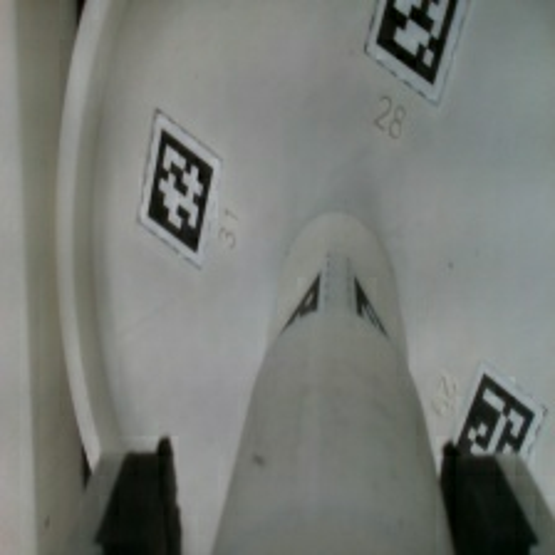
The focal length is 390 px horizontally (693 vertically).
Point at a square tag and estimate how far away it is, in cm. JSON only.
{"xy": [179, 194], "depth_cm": 14.8}
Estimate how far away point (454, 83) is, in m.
0.129
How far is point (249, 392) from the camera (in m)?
0.158
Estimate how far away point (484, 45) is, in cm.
12.6
